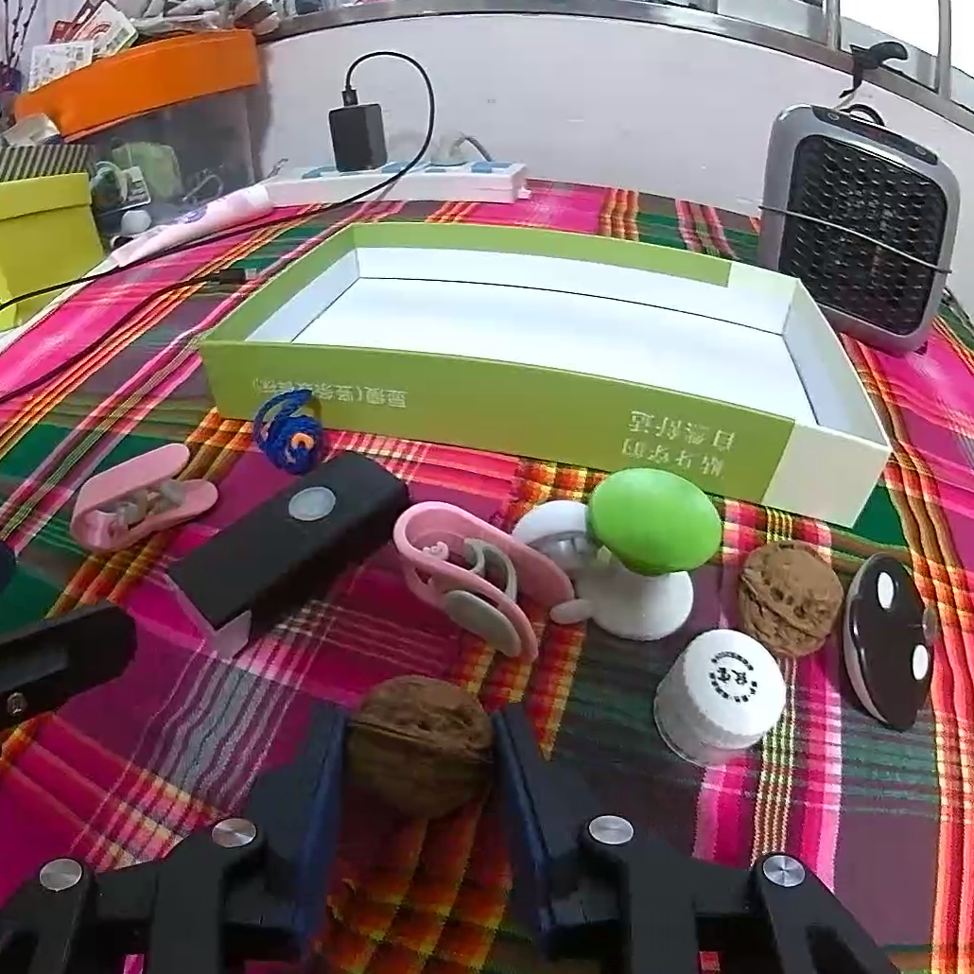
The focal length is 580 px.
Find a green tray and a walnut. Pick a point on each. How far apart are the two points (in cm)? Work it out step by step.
Green tray: pixel (493, 393), depth: about 17.0 cm
Walnut: pixel (419, 745), depth: about 10.3 cm
Gap across the image: about 8.9 cm
Depth gap = 17.0 - 10.3 = 6.7 cm
Straight-line distance = sqrt(gap across the image^2 + depth gap^2) = sqrt(8.9^2 + 6.7^2) = 11.1 cm
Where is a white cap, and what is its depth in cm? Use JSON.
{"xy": [720, 687], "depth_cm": 10.8}
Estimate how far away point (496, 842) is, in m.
0.111
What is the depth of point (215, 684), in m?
0.141
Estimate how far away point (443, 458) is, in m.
0.189
